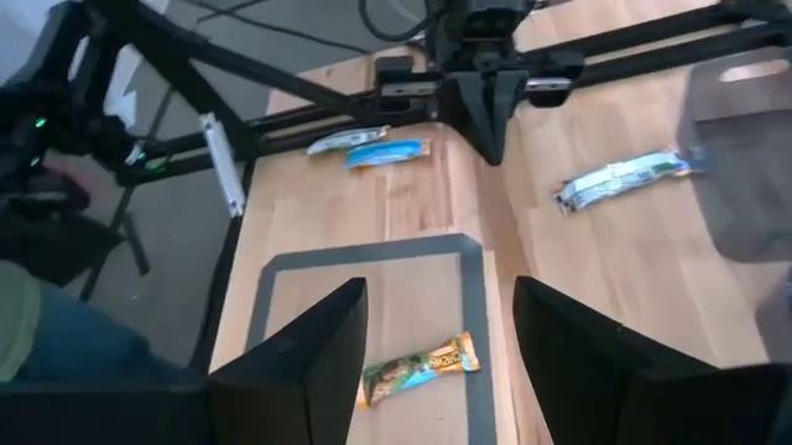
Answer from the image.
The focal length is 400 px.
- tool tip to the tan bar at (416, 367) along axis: 9.4 inches.
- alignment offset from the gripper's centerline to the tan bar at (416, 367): 0.2 inches right, 8.9 inches down.
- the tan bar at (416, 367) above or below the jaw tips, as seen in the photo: Below.
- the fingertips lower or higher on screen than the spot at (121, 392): Higher.
